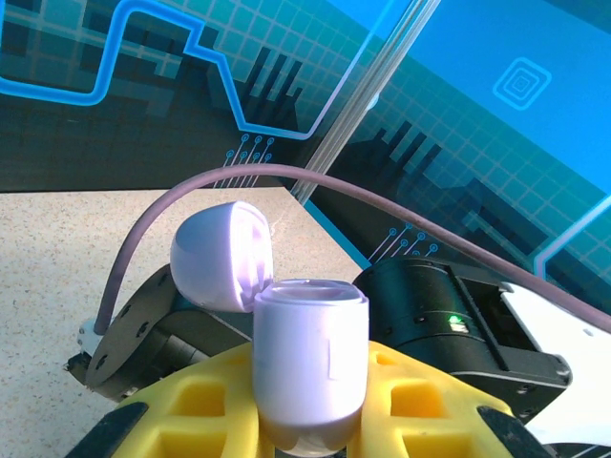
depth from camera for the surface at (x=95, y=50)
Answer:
44.6 cm
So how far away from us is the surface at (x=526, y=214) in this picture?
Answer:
69.1 cm
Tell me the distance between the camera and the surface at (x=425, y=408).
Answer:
7.0 cm
